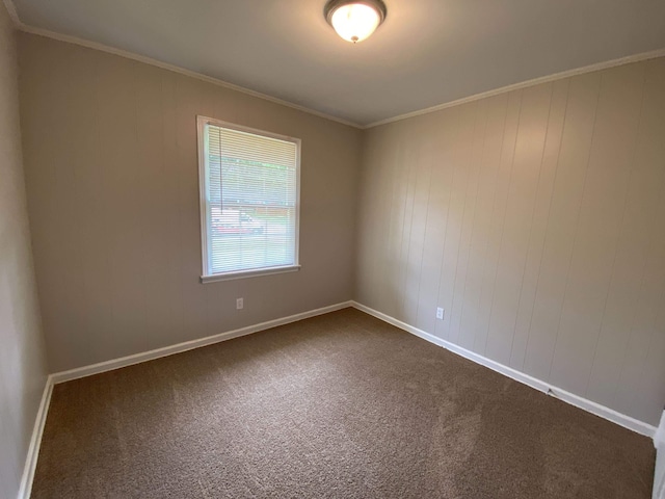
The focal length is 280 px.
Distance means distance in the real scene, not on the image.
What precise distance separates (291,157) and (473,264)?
2.13m

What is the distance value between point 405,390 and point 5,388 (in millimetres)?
2228

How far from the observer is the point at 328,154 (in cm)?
332

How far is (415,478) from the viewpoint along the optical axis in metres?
1.44

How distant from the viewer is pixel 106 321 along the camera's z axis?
218 cm

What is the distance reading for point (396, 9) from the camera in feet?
4.85

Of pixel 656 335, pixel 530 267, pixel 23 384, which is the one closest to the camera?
pixel 23 384

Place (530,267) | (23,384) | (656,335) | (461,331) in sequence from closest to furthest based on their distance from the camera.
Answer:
1. (23,384)
2. (656,335)
3. (530,267)
4. (461,331)

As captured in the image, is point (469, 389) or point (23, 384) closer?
point (23, 384)

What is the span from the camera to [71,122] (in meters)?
1.91

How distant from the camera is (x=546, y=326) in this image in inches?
87.1

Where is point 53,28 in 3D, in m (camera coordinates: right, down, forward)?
(-1.75, -1.38, 1.75)

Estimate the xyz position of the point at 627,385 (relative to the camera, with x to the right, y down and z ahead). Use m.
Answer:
(1.99, 0.91, 1.89)

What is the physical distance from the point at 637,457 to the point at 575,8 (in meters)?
2.49

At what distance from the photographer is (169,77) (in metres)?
2.24

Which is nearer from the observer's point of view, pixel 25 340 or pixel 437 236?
pixel 25 340

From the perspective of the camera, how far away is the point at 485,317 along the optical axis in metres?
2.55

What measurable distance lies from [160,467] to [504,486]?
1766 millimetres

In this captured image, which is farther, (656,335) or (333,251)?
(333,251)

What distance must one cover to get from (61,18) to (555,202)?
3.46 meters

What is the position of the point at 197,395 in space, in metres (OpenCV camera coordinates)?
(-0.96, 1.04, 2.00)

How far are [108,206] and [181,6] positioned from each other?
1430 millimetres

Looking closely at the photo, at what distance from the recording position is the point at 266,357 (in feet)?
8.39
